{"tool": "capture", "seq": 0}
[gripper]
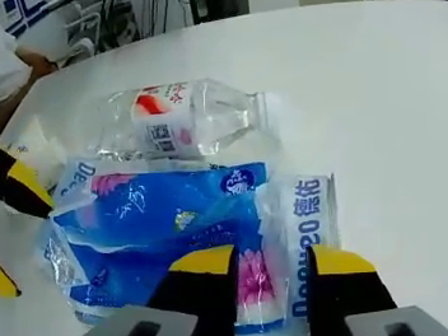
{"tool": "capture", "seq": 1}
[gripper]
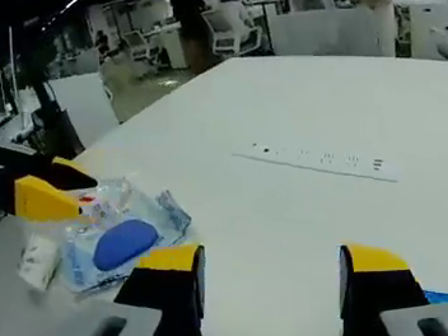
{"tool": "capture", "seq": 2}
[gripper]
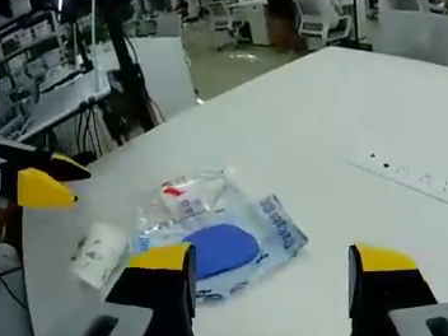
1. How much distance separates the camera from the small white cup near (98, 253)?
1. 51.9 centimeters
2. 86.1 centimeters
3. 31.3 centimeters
3
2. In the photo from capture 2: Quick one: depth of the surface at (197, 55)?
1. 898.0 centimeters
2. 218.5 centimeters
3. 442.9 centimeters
3
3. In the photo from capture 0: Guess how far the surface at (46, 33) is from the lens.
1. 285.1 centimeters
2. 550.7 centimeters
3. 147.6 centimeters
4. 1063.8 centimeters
3
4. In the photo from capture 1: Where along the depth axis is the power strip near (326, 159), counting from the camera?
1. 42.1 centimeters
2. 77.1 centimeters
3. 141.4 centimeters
1
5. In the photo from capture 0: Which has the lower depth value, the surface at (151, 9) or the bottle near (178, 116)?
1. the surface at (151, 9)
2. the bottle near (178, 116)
2
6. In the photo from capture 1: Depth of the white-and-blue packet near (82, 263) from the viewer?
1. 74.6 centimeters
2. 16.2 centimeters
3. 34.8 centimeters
3
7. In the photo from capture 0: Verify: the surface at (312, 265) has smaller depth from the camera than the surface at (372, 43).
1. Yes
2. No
1
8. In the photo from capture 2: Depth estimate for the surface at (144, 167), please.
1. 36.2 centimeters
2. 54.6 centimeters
2
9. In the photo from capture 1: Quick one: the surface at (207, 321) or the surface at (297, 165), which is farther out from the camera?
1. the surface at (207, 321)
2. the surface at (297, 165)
2
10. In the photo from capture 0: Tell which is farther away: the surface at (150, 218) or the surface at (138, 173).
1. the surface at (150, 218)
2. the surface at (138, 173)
2
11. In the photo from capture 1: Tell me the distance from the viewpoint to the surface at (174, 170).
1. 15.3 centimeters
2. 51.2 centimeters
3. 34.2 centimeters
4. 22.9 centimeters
2
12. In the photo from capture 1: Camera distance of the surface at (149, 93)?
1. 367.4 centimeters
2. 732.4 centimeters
1
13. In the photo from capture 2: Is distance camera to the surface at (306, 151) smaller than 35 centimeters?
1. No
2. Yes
1
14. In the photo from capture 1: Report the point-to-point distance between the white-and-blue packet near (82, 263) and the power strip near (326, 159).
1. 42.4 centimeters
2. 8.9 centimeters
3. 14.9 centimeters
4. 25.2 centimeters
1
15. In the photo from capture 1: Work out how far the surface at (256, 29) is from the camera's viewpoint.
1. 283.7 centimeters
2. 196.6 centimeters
1
